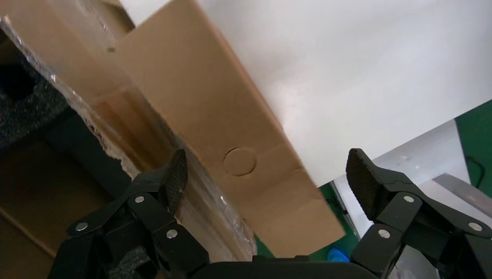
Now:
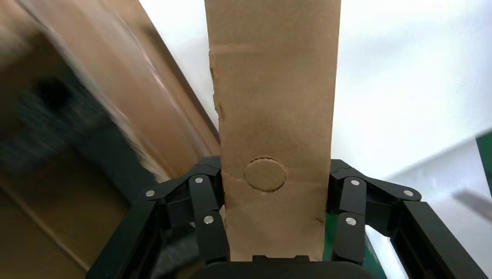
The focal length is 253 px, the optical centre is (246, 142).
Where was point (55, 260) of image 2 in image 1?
[30, 255]
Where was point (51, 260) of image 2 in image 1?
[26, 256]
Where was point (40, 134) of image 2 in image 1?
[7, 125]
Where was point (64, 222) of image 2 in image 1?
[39, 216]
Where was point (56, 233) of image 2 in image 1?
[31, 228]
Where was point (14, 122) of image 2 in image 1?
out of view
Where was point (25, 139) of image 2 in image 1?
out of view
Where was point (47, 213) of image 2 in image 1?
[20, 207]
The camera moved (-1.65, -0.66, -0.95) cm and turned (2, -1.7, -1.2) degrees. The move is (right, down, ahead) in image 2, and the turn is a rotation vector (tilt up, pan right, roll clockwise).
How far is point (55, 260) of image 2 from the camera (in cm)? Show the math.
Match in image 1: (30, 255)
Lens distortion: small
Without the rotation = (30, 255) rotated by (-2, 1.7, 1.2) degrees = (37, 258)
Parallax in x = 37 - 55 = -18 px
Pixels from centre = 37 - 246 = -209 px
Depth = (focal length × move right - pixels from centre × move ahead) / parallax = (253 × (-1.65) - (-209) × (-0.95)) / (-18) = (-417.45 - 198.55) / (-18) = -616 / (-18) = 34.2 cm
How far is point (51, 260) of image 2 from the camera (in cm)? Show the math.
Match in image 1: (26, 256)
Lens distortion: small
Without the rotation = (26, 256) rotated by (-2, 1.7, 1.2) degrees = (33, 259)
Parallax in x = 33 - 51 = -18 px
Pixels from centre = 33 - 246 = -213 px
Depth = (focal length × move right - pixels from centre × move ahead) / parallax = (253 × (-1.65) - (-213) × (-0.95)) / (-18) = (-417.45 - 202.35) / (-18) = -619.8 / (-18) = 34.4 cm
